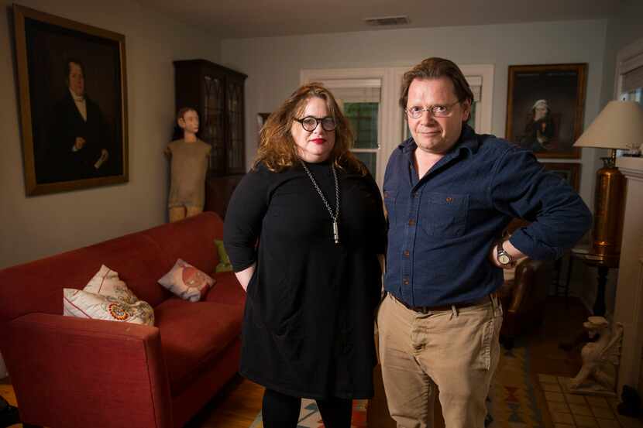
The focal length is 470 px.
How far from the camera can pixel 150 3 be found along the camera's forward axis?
3.76 m

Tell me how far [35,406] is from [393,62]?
13.3 feet

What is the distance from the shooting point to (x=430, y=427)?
1459mm

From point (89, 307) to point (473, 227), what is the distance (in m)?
1.63

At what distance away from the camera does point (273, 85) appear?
5055mm

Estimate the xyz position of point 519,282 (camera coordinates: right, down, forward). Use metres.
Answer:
(1.28, 0.44, 3.04)

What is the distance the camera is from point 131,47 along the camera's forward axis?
3699 millimetres

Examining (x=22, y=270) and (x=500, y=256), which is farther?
(x=22, y=270)

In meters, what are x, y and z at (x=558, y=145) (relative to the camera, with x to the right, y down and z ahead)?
(2.20, -0.64, 4.38)

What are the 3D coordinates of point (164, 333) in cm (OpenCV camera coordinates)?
(-75, 57, 226)

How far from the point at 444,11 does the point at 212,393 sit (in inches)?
134

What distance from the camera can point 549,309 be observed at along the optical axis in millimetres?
3992

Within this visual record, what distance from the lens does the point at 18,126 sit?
2.81 metres

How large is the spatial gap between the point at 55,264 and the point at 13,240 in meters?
0.81

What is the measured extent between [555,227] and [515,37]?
3.79 meters

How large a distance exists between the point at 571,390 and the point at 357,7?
3.09 metres

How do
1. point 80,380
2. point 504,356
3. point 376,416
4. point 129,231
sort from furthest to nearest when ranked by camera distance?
point 129,231
point 504,356
point 376,416
point 80,380

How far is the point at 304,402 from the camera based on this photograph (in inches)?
96.1

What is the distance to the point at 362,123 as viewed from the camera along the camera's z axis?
4.95m

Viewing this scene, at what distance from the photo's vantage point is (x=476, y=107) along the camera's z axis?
457 centimetres

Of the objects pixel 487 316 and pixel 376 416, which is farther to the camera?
pixel 376 416

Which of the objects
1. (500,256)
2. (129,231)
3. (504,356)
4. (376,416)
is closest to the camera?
(500,256)

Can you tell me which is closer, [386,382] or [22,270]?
[386,382]
